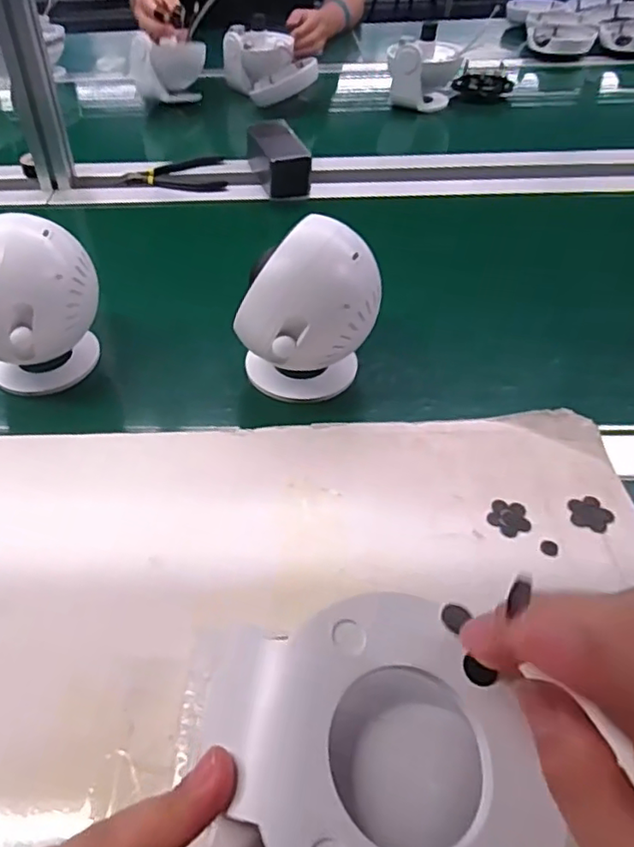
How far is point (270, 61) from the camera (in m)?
0.958
